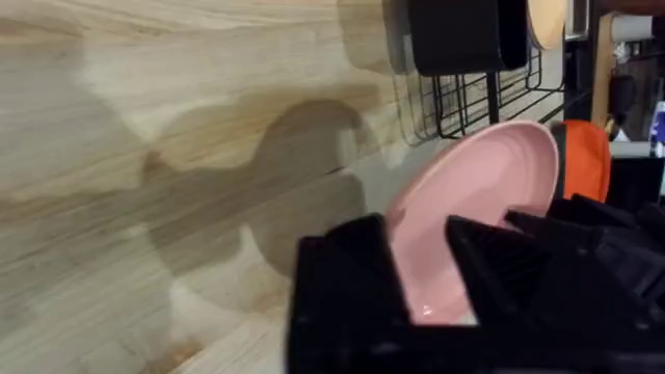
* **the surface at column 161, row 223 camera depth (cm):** 26
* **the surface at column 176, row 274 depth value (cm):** 28
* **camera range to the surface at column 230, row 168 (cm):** 30
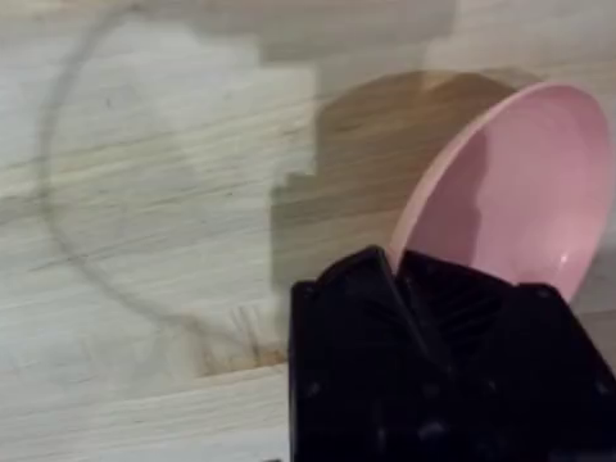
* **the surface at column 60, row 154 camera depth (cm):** 26
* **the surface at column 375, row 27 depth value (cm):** 26
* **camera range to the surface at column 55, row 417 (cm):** 30
